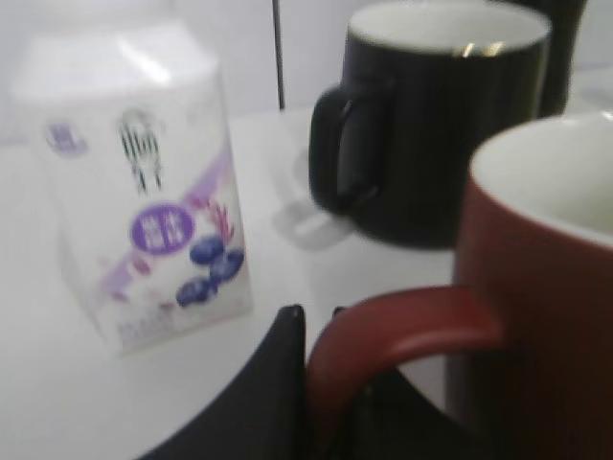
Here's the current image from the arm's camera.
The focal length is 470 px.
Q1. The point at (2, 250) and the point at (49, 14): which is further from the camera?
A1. point at (2, 250)

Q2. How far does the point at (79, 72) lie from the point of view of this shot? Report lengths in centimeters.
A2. 12.0

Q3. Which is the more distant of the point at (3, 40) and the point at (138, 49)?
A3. point at (3, 40)

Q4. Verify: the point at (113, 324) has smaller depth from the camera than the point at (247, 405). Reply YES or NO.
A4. NO

